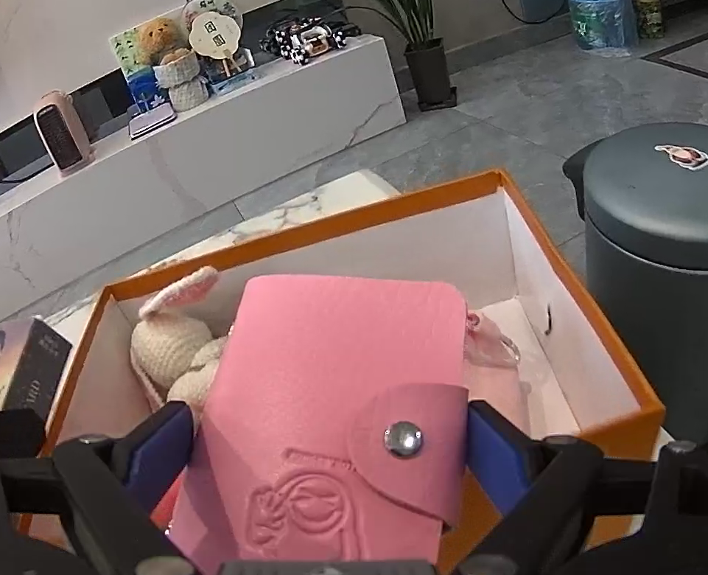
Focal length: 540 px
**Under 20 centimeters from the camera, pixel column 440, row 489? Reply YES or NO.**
YES.

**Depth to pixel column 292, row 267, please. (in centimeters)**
37.7 centimeters.

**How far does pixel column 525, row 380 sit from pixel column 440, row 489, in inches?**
10.3 inches.

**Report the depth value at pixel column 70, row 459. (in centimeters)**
8.3 centimeters.

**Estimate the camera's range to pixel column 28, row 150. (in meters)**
1.568 meters.

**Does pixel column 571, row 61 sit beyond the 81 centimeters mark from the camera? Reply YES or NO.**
YES.

